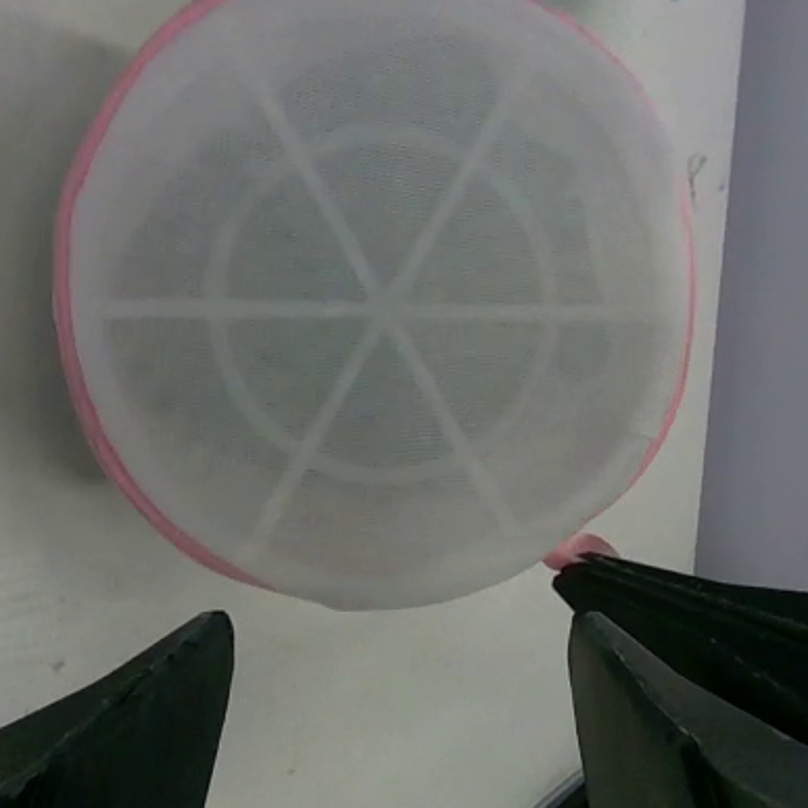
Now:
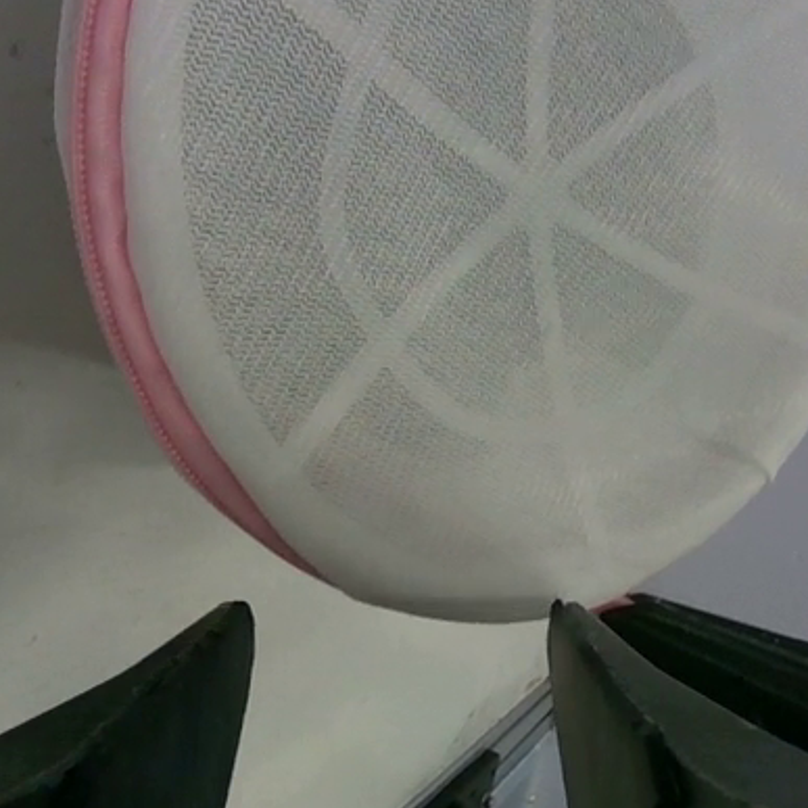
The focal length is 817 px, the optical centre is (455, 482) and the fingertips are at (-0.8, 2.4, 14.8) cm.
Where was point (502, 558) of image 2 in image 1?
[435, 560]
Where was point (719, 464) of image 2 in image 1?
[600, 440]
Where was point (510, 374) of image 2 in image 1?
[404, 436]
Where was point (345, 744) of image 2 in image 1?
[452, 744]
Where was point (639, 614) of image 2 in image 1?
[583, 572]
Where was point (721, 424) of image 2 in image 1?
[594, 408]
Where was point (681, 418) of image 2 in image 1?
[558, 415]
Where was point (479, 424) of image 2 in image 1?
[388, 472]
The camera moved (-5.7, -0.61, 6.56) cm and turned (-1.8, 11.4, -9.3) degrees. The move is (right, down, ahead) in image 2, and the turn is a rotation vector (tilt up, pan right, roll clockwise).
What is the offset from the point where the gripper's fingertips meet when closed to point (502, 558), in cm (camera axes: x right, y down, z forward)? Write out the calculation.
In image 1: (435, 560)
Lens distortion: small
With the camera's turn undone = (435, 560) rotated by (1.8, -11.4, 9.3) degrees = (260, 518)
Parallax in x = 260 - 502 = -242 px
Pixels from centre = 260 - 455 = -195 px
Depth = (focal length * move right - pixels from centre * move ahead) / parallax = (817 * (-5.7) - (-195) * 6.56) / (-242) = (-4656.9 - (-1279.2)) / (-242) = -3377.7 / (-242) = 14.0 cm
Right of the camera = (x - centre x) * depth / focal length = (502 - 455) * 14.0 / 817 = 0.8 cm
Down from the camera = (y - centre y) * depth / focal length = (558 - 482) * 14.0 / 817 = 1.3 cm
From the fingertips = (right, down, depth) - fingertips = (0.8, 1.3, 14.0) - (-0.8, 2.4, 14.8) = (1.6, -1.1, -0.8) cm
Between the fingers? maybe
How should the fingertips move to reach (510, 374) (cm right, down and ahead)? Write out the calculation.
In image 1: (404, 436)
Lens distortion: small
With the camera's turn undone = (404, 436) rotated by (1.8, -11.4, 9.3) degrees = (248, 387)
Parallax in x = 248 - 510 = -262 px
Pixels from centre = 248 - 455 = -207 px
Depth = (focal length * move right - pixels from centre * move ahead) / parallax = (817 * (-5.7) - (-207) * 6.56) / (-262) = (-4656.9 - (-1357.92)) / (-262) = -3298.98 / (-262) = 12.6 cm
Right of the camera = (x - centre x) * depth / focal length = (510 - 455) * 12.6 / 817 = 0.8 cm
Down from the camera = (y - centre y) * depth / focal length = (374 - 482) * 12.6 / 817 = -1.7 cm
From the fingertips = (right, down, depth) - fingertips = (0.8, -1.7, 12.6) - (-0.8, 2.4, 14.8) = (1.6, -4.1, -2.2) cm
Between the fingers? no
